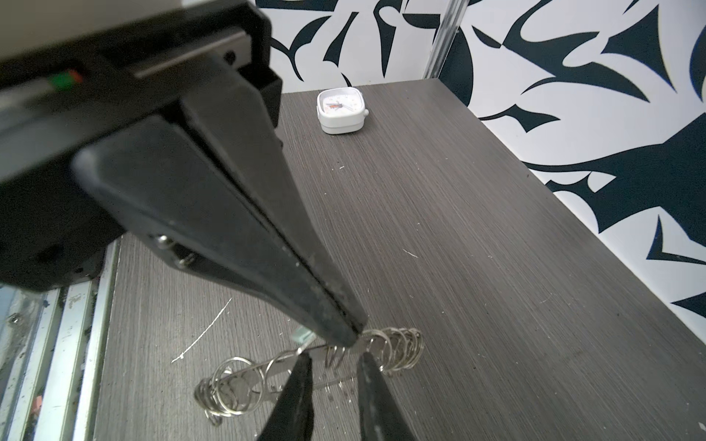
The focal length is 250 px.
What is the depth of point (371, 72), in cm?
66.9
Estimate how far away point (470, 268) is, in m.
0.356
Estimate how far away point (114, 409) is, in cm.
23.1
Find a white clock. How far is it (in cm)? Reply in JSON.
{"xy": [342, 111], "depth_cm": 47.8}
